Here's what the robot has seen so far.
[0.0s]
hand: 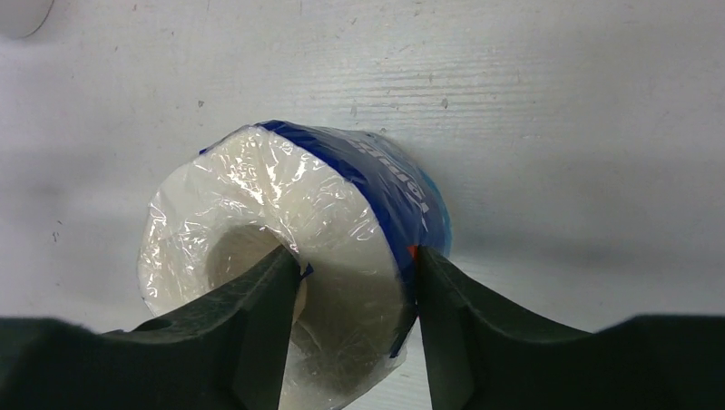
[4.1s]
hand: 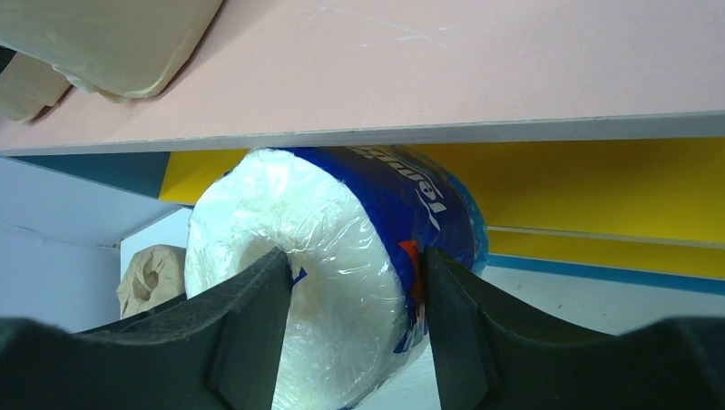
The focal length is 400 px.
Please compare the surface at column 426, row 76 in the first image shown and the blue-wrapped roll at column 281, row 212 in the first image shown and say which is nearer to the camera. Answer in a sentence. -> The nearer to the camera, of the surface at column 426, row 76 in the first image shown and the blue-wrapped roll at column 281, row 212 in the first image shown, is the blue-wrapped roll at column 281, row 212 in the first image shown.
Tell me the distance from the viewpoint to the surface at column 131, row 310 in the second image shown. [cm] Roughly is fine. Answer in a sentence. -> Seen from the camera, the surface at column 131, row 310 in the second image shown lies at a depth of 45 cm.
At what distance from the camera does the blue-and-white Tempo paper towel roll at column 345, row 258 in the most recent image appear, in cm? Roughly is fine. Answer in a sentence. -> The blue-and-white Tempo paper towel roll at column 345, row 258 in the most recent image sits 12 cm from the camera.
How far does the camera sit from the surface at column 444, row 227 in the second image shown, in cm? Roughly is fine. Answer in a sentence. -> Looking through the camera, the surface at column 444, row 227 in the second image shown is about 15 cm away.
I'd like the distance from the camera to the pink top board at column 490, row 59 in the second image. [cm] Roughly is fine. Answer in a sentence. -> The pink top board at column 490, row 59 in the second image appears at a camera distance of 10 cm.
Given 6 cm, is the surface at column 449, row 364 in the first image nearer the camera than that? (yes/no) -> No.
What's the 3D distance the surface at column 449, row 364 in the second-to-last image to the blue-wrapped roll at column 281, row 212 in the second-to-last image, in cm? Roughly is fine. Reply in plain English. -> Straight-line distance, the surface at column 449, row 364 in the second-to-last image to the blue-wrapped roll at column 281, row 212 in the second-to-last image: 7 cm.
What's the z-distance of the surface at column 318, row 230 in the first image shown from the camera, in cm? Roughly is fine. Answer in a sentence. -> The distance from the camera to the surface at column 318, row 230 in the first image shown is 13 cm.
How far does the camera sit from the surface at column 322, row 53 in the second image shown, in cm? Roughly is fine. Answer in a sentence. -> Measured from the camera, the surface at column 322, row 53 in the second image shown is 13 cm away.
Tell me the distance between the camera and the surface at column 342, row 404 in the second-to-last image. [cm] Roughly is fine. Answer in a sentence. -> The camera sees the surface at column 342, row 404 in the second-to-last image at a depth of 13 cm.
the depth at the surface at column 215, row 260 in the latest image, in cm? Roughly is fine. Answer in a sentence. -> The distance from the camera to the surface at column 215, row 260 in the latest image is 14 cm.
